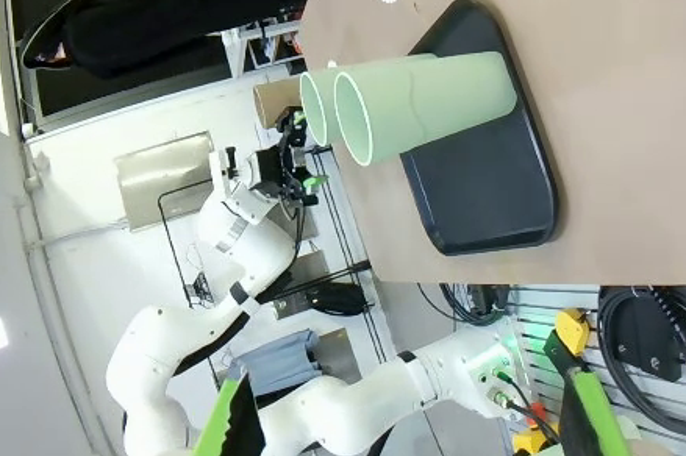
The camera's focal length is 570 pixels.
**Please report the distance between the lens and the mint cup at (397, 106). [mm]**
Approximately 472 mm.

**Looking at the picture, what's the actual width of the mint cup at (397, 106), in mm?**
roughly 73 mm

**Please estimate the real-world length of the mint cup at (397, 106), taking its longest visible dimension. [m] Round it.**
It's about 0.17 m long.

